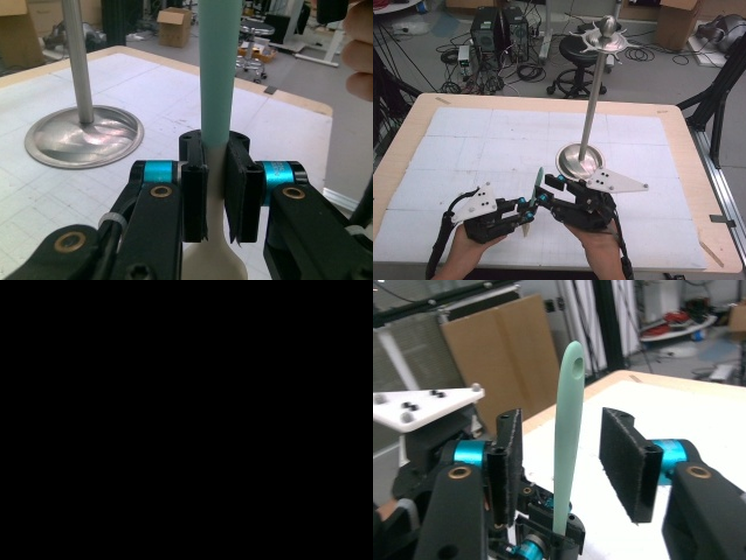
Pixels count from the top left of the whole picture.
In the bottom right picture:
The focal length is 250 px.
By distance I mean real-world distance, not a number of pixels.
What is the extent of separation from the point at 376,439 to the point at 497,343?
4.670 feet

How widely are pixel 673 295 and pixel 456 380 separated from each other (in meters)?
2.505

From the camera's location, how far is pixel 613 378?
758mm

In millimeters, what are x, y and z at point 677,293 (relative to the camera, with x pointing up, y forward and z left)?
(1413, 2939, -1311)

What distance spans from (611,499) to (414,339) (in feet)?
7.416

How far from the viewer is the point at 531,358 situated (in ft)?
6.297

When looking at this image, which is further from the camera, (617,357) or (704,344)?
(704,344)

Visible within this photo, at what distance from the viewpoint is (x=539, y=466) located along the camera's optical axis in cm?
45.6

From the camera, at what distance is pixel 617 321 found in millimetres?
1420

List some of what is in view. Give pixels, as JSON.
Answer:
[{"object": "teal handle", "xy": [568, 425]}]

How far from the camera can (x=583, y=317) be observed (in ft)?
4.337

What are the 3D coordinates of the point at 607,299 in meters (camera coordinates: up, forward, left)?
(0.637, 1.359, -0.252)

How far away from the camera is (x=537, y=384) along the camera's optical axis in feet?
6.567

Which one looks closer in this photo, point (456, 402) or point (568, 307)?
point (456, 402)

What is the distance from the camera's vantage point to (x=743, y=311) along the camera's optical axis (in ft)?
7.601

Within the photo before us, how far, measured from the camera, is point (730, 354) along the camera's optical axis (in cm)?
222.9

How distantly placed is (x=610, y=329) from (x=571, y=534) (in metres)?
1.411

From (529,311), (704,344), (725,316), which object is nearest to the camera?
(529,311)
